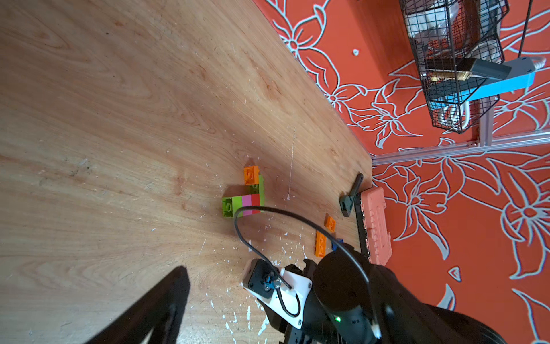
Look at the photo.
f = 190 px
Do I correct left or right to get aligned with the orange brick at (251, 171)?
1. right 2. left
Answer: 2.
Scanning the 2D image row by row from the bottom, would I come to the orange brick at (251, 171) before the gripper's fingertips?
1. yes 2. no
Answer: 2.
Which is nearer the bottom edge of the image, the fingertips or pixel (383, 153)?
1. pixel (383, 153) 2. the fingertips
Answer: 2.
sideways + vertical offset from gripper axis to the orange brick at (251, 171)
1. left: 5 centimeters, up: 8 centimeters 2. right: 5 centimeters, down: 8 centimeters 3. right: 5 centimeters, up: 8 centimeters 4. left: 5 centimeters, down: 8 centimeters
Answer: 4.
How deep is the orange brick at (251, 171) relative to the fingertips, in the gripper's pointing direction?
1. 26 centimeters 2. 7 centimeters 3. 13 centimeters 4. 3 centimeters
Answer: 1.
